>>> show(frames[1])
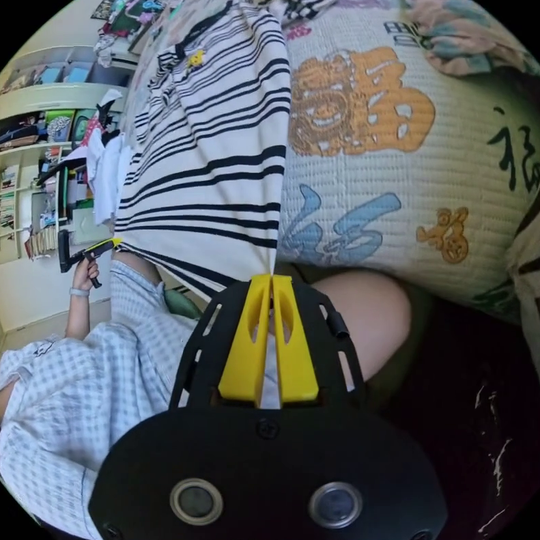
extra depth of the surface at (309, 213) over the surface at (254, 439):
14.7 cm
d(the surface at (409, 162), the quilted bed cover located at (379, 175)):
3.0 cm
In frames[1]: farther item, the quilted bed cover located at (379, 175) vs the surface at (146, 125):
The surface at (146, 125)
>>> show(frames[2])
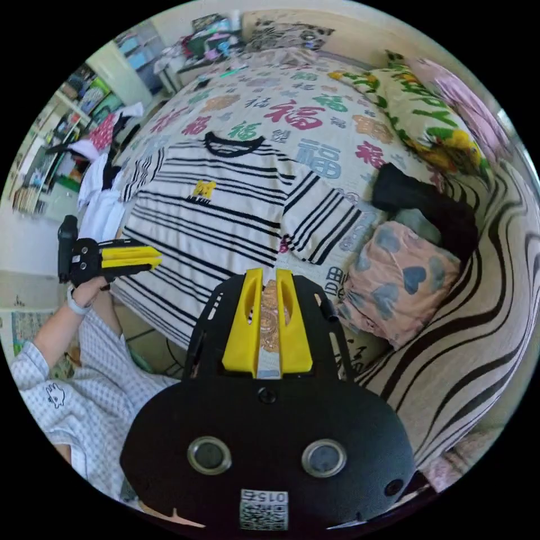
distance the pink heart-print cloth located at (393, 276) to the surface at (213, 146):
54.3 cm
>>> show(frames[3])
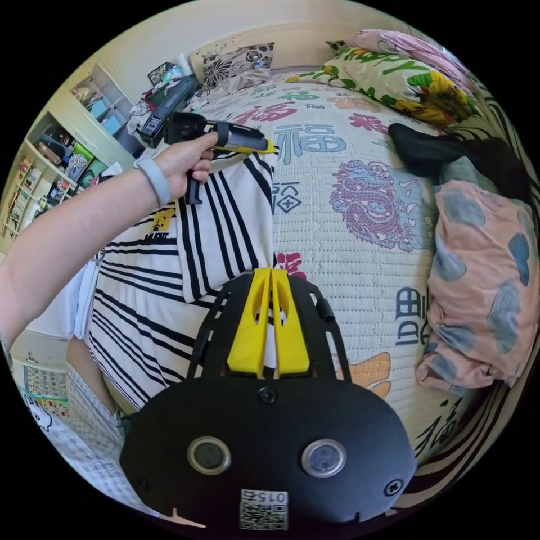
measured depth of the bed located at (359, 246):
14.4 cm
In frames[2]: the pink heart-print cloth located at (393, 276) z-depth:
22.8 cm
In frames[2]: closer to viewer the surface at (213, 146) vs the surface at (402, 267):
The surface at (402, 267)
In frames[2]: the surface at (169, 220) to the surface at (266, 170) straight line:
27.4 cm
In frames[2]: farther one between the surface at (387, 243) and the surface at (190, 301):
The surface at (190, 301)
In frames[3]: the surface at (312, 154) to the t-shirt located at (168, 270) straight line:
27.2 cm
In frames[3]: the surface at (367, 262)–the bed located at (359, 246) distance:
1.8 cm
